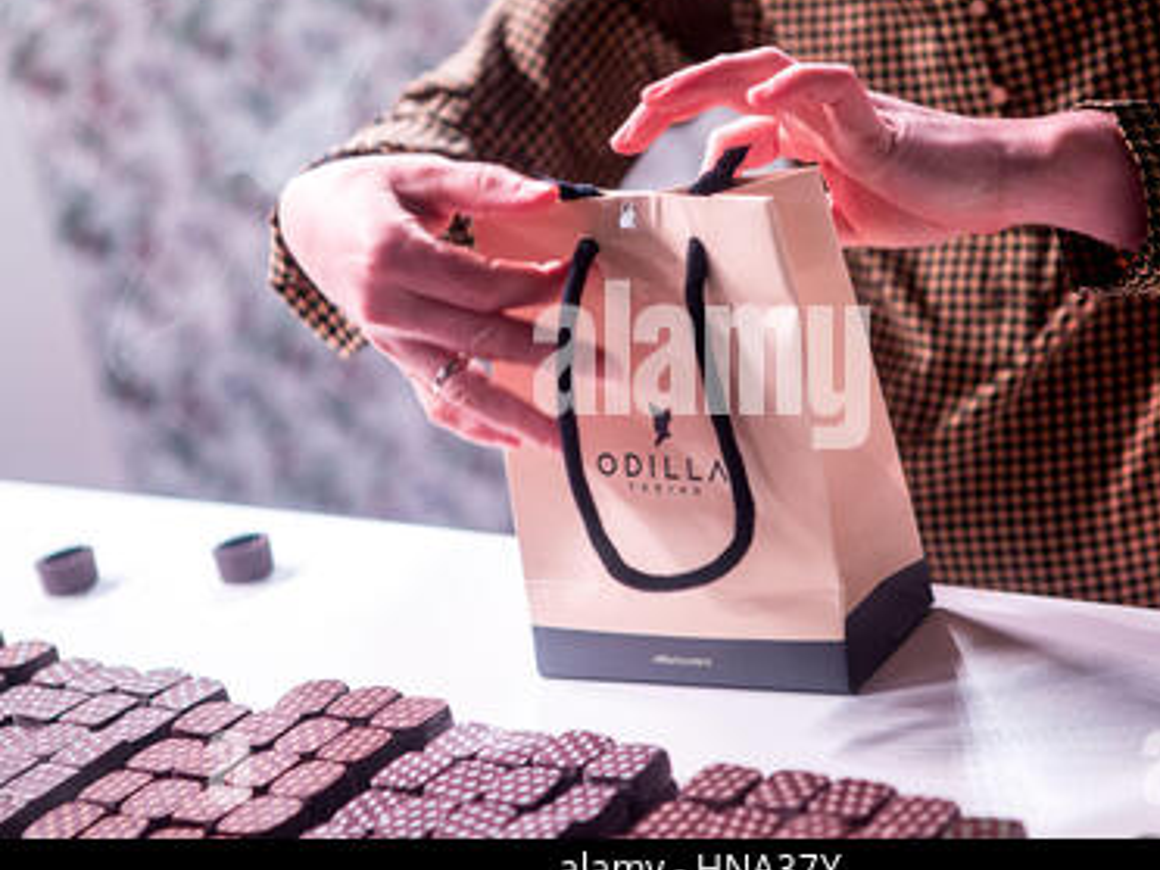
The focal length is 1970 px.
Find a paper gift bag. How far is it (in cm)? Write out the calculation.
Pixel: (706, 444)
Edge pixels: (662, 194), (756, 681)
Apparent span = √((756 − 662)² + (681 − 194)²) = 496 px
Real span ≈ 17.5 cm
Distance = focal length × real span / apparent span = 1970 × 17.5 / 496 = 69.5 cm
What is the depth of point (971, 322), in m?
0.96
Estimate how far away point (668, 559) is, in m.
0.71
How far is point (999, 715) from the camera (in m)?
0.68
